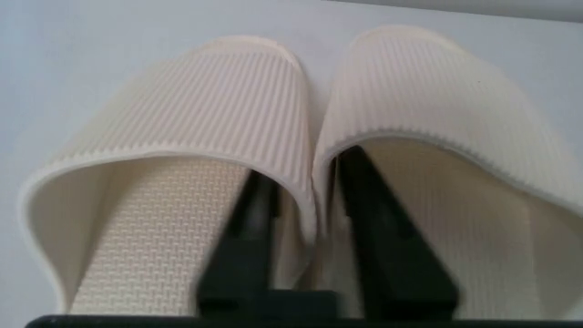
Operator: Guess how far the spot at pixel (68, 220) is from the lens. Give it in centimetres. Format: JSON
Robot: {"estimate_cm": 11}
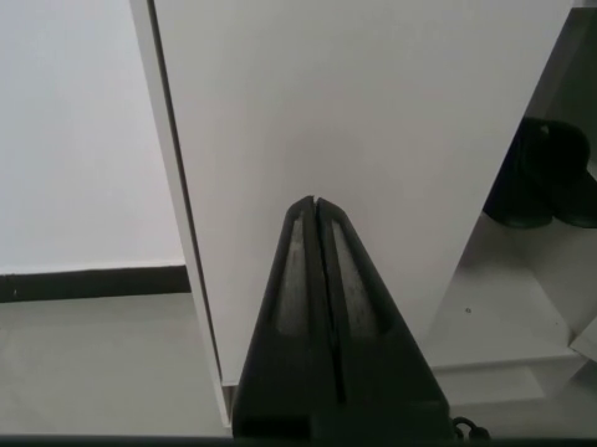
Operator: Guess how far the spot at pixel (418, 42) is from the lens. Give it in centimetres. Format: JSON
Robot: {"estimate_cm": 28}
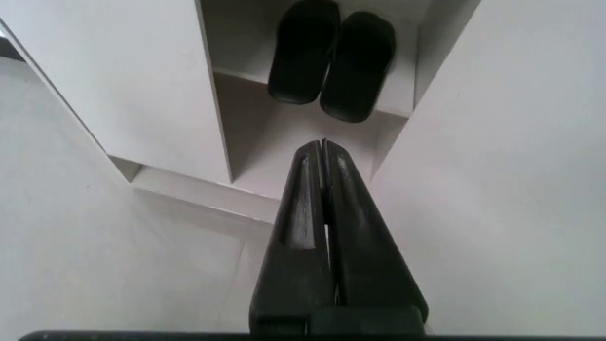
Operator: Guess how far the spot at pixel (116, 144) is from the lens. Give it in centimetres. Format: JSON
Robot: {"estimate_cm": 62}
